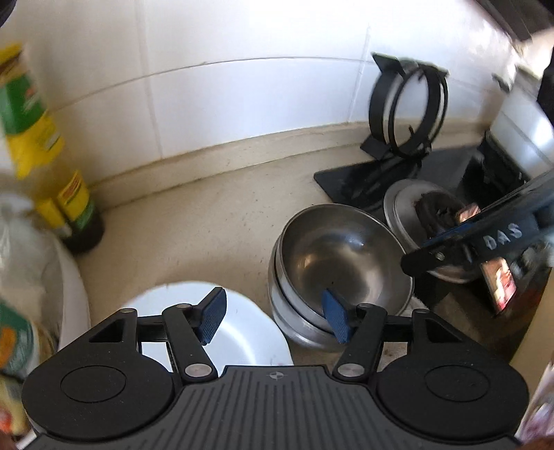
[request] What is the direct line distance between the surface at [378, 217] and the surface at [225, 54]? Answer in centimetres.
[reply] Around 30.9 centimetres.
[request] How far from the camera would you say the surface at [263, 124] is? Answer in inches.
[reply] Around 14.4 inches.
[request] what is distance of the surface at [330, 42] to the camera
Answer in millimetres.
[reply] Around 287 millimetres.
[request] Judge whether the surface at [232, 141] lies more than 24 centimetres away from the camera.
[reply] Yes.
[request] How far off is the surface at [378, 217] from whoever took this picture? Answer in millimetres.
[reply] Around 365 millimetres.
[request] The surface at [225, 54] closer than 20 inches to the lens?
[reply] Yes.
